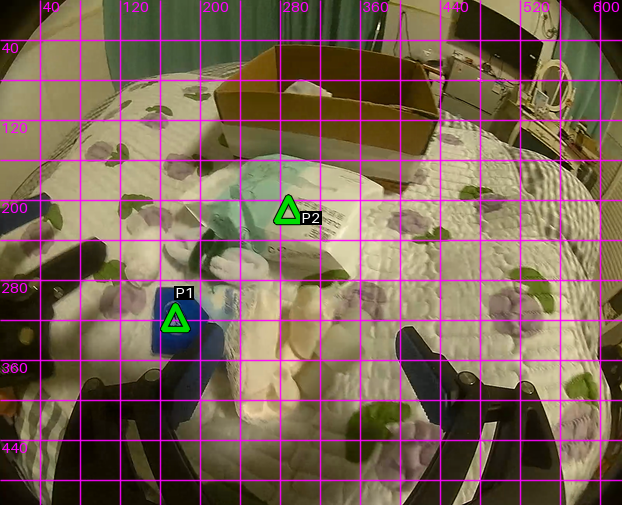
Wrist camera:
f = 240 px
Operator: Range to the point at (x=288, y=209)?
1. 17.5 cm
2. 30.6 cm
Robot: 1
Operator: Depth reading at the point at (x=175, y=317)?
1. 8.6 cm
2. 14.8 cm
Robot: 2
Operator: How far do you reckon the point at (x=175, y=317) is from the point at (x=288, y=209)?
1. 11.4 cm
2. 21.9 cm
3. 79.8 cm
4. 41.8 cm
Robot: 1
